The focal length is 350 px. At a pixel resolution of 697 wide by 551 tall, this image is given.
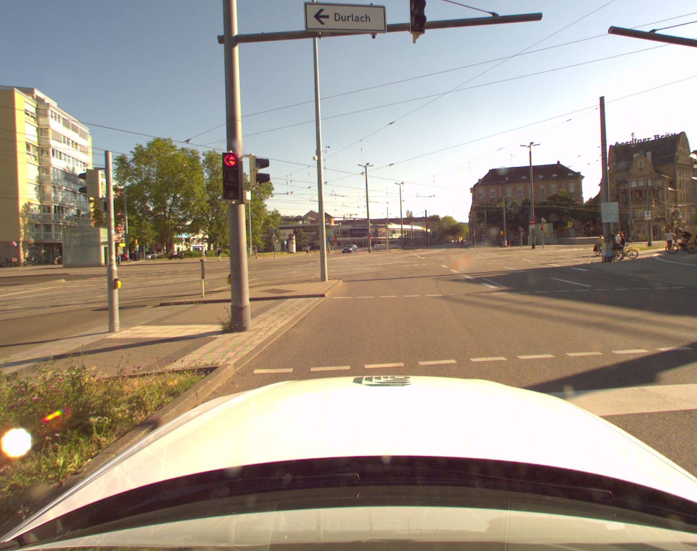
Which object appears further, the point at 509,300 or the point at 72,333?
the point at 509,300

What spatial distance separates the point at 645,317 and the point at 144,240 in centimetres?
5851

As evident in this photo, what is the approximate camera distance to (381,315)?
776cm

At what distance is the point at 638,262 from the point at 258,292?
2111cm

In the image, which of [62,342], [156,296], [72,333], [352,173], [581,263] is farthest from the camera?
[581,263]

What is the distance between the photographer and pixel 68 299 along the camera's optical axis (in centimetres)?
1265

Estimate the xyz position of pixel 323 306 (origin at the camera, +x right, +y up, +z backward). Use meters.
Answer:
(-0.58, -0.74, -8.85)

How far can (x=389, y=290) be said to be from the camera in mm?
11741

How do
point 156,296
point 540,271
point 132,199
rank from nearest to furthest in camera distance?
point 156,296, point 540,271, point 132,199

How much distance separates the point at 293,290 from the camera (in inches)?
453

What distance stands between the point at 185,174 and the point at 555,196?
241 feet

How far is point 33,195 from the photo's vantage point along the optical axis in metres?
51.5

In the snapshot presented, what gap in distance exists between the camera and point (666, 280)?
41.1 feet

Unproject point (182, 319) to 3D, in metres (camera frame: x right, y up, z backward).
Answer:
(-3.64, -0.93, -8.23)

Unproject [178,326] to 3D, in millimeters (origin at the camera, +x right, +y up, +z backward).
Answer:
(-3416, -983, -7571)

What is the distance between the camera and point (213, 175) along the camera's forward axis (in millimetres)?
68002

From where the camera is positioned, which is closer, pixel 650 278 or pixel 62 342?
pixel 62 342

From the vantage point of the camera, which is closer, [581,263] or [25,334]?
[25,334]

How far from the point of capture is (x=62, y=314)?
9.72 meters

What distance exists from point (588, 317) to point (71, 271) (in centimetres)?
3857

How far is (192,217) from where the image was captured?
60234 millimetres

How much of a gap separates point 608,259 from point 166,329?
24.1 metres

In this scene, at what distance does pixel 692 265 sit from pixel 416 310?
55.6 feet
